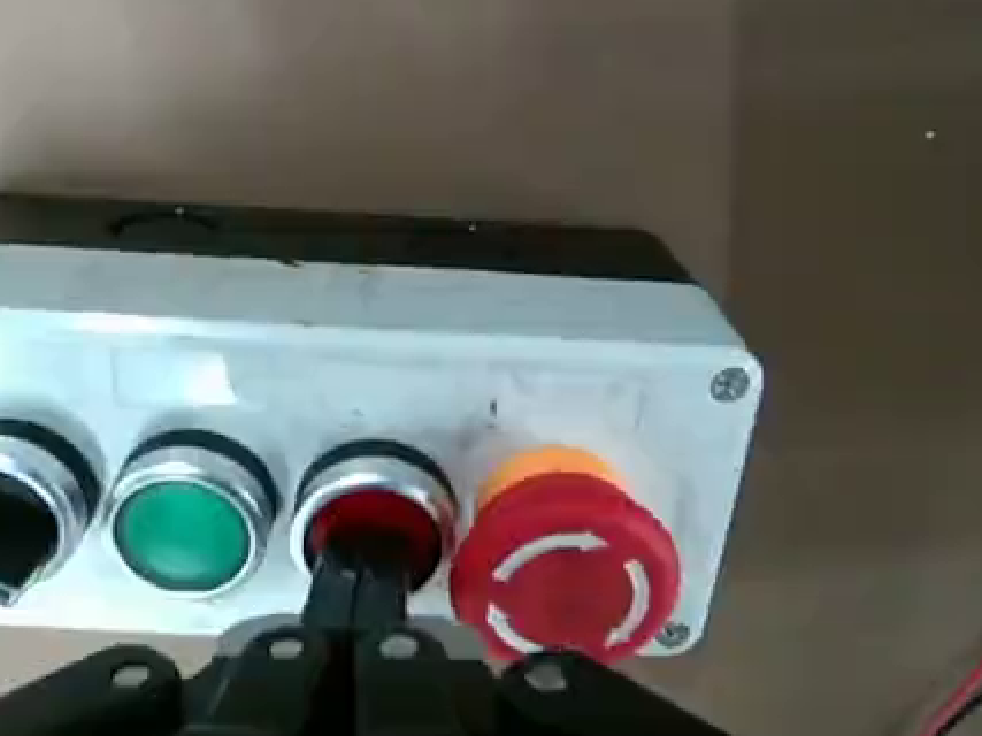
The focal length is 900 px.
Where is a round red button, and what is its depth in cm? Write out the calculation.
Location: (564, 566)
Opposite edges: (454, 561), (679, 571)
Apparent size = sqrt((679 - 454)^2 + (571 - 561)^2) = 225 px
Physical size ≈ 3.7 cm
Depth = focal length * physical size / apparent size = 900 * 3.7 / 225 = 14.8 cm
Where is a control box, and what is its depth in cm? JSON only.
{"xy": [109, 412], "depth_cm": 15.9}
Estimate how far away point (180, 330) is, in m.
0.155
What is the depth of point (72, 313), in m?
0.155
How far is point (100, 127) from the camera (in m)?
0.206
